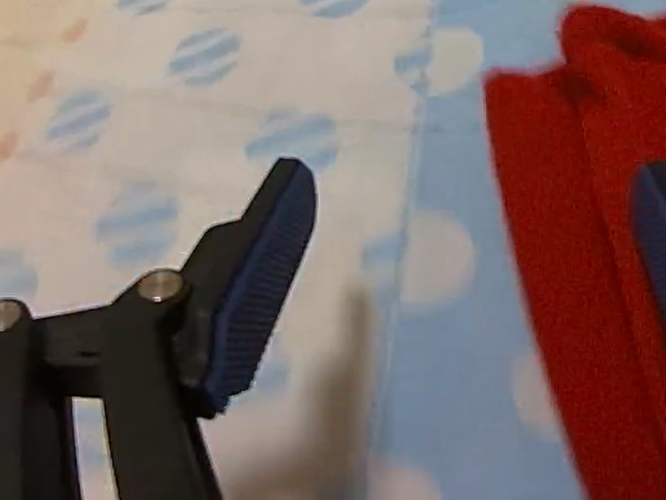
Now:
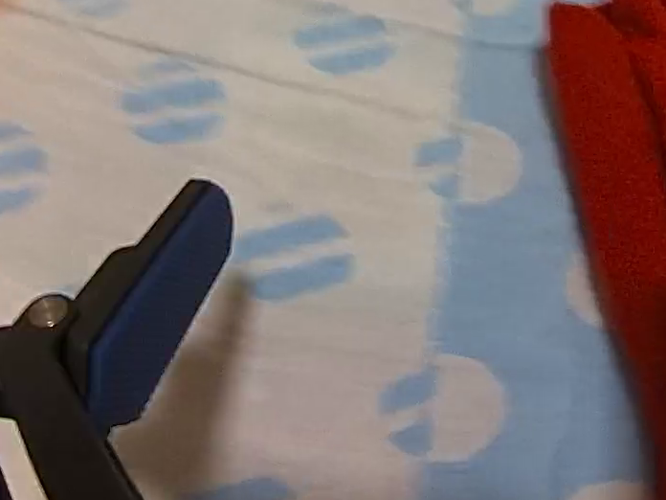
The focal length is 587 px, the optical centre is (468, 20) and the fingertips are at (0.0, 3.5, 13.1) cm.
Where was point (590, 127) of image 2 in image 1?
[538, 207]
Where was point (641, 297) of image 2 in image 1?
[594, 389]
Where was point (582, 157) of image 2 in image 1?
[528, 242]
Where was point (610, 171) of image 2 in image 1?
[562, 255]
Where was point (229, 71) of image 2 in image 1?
[188, 189]
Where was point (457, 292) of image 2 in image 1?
[397, 403]
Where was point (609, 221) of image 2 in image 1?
[558, 309]
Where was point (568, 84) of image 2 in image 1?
[512, 162]
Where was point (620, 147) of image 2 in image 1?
[574, 225]
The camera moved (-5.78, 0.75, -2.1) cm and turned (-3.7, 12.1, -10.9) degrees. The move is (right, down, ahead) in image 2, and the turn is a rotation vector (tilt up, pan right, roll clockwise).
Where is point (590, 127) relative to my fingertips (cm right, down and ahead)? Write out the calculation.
Same point in image 1: (538, 207)
Lens distortion: small
Without the rotation = (538, 207) rotated by (3.7, -12.1, 10.9) degrees = (382, 165)
Shift in x = 382 - 590 = -208 px
Pixels from centre = 382 - 468 = -86 px
Depth = (focal length * move right - pixels from centre * move ahead) / shift = (587 * (-5.78) - (-86) * (-2.1)) / (-208) = (-3392.86 - 180.6) / (-208) = -3573.46 / (-208) = 17.2 cm
Right of the camera = (x - centre x) * depth / focal length = (590 - 468) * 17.2 / 587 = 3.6 cm
Down from the camera = (y - centre y) * depth / focal length = (127 - 20) * 17.2 / 587 = 3.1 cm
From the fingertips = (right, down, depth) - fingertips = (3.6, 3.1, 17.2) - (0.0, 3.5, 13.1) = (3.6, -0.4, 4.1) cm
Between the fingers? no
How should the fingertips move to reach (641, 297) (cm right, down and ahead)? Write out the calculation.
Same point in image 1: (594, 389)
Lens distortion: large, but it mostly cancels out here
Without the rotation = (594, 389) rotated by (3.7, -12.1, 10.9) degrees = (402, 340)
Shift in x = 402 - 641 = -239 px
Pixels from centre = 402 - 468 = -66 px
Depth = (focal length * move right - pixels from centre * move ahead) / shift = (587 * (-5.78) - (-66) * (-2.1)) / (-239) = (-3392.86 - 138.6) / (-239) = -3531.46 / (-239) = 14.8 cm
Right of the camera: about 4.9 cm
Down from the camera: about 7.8 cm
From the fingertips = (right, down, depth) - fingertips = (4.9, 7.8, 14.8) - (0.0, 3.5, 13.1) = (4.9, 4.3, 1.7) cm
Between the fingers? no
